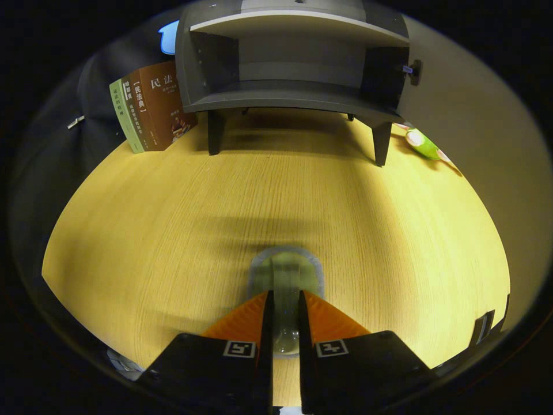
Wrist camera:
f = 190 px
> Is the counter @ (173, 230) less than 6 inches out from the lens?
No.
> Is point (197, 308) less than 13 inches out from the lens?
Yes.
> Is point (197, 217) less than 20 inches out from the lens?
Yes.
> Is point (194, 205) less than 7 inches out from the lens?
No.
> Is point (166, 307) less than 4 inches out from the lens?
No.
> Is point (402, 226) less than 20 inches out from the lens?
Yes.
